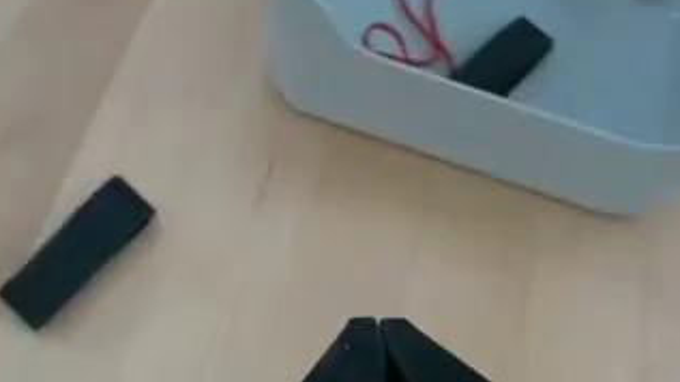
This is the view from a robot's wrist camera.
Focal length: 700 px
What's the camera depth reading for the small black block @ (x=500, y=52)?
=> 0.310m
Which of pixel (x=571, y=320) and pixel (x=449, y=37) is the camera farther from?
=> pixel (x=449, y=37)
What depth does the camera see pixel (x=207, y=185) at?
=> 0.272m
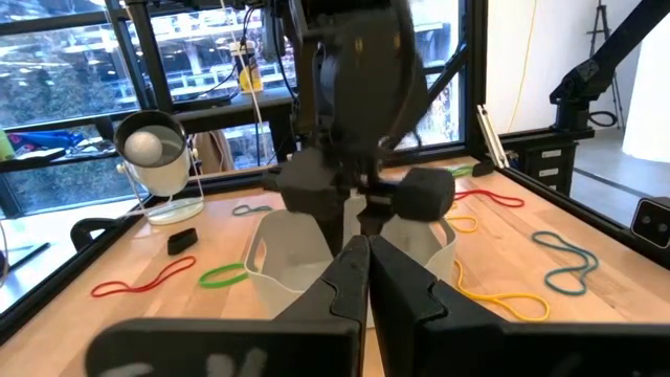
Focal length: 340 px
What's the camera depth reading for the bin @ (x=296, y=254)?
=> 0.428m
Which of pixel (x=651, y=280) and pixel (x=87, y=261) is the camera farther from?
=> pixel (x=87, y=261)
What depth does the camera see pixel (x=575, y=137) at?
=> 0.730m
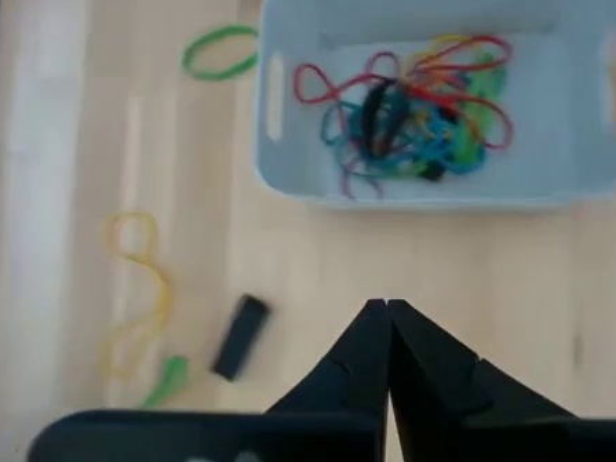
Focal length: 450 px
What's the camera depth reading for pixel (x=65, y=59)?
=> 0.398m
What depth does the camera see the small dark block @ (x=241, y=338) at?
=> 0.306m
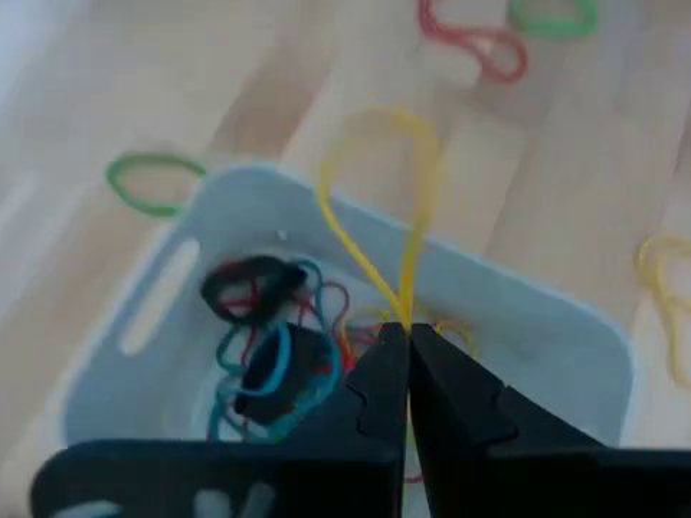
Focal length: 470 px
What's the camera depth reading for pixel (x=17, y=488)?
=> 0.230m
What depth does the camera see pixel (x=468, y=344) at?
=> 0.253m
